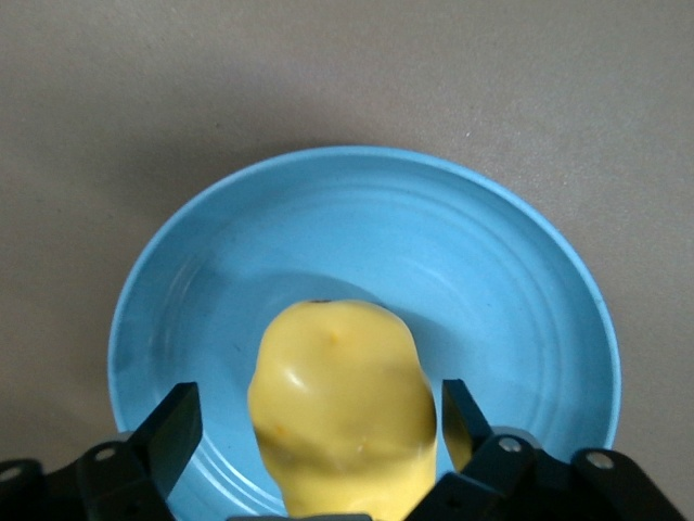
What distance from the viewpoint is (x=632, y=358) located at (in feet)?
0.544

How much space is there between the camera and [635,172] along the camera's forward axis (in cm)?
15.2

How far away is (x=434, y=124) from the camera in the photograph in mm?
154

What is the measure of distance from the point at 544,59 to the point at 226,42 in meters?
0.115

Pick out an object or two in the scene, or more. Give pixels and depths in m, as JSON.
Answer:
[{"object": "potato", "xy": [342, 418], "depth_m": 0.131}]

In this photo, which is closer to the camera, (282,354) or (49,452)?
(282,354)

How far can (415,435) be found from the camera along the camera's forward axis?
0.135 metres

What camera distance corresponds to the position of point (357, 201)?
5.98 inches

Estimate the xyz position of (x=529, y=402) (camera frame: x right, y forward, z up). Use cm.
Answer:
(7.0, 16.3, -5.4)

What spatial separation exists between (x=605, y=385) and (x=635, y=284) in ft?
0.139

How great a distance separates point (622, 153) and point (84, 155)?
0.676ft

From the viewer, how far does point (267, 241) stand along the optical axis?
0.157m

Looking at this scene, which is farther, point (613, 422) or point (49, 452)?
point (49, 452)

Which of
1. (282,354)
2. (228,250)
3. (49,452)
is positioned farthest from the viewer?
(49,452)

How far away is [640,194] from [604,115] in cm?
3.2

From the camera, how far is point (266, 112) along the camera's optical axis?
158mm

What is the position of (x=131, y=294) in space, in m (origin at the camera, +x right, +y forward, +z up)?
(-0.081, 0.154, -0.012)

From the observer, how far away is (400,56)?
0.151 meters
